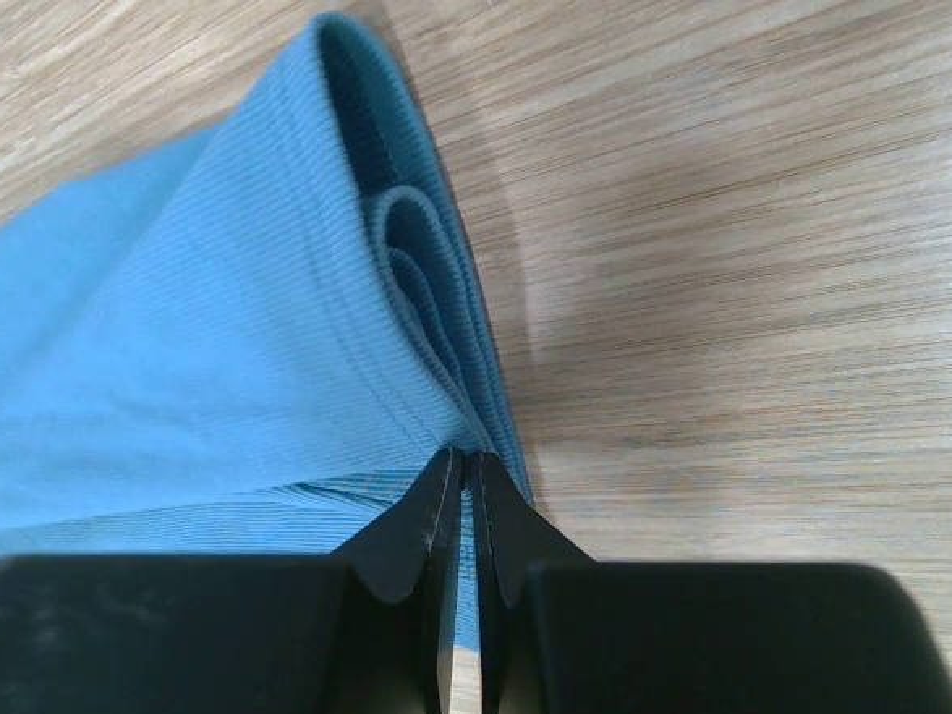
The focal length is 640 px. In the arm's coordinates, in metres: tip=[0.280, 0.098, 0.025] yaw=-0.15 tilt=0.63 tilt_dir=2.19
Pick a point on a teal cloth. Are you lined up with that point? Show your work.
Teal cloth: at (222, 344)
Where the gripper would land if it went straight down: (487, 439)
Error right in the image ≈ -0.062 m
Error up in the image ≈ 0.022 m
Image right, in the arm's axes = (cos(yaw), sin(yaw)) = (cos(-0.15), sin(-0.15)) = (0.989, -0.149)
Image up, in the arm's axes = (-sin(yaw), cos(yaw)) = (0.149, 0.989)
Move = error right × image right + error up × image up = -0.062 × (0.989, -0.149) + 0.022 × (0.149, 0.989) = (-0.058, 0.031) m
Target = tip + move = (0.280, 0.098) + (-0.058, 0.031) = (0.222, 0.129) m
Distance to move = √((-0.058)² + 0.031²) = 0.066 m
Lined up (within 0.02 m)? 0.066 ≥ 0.02, so no
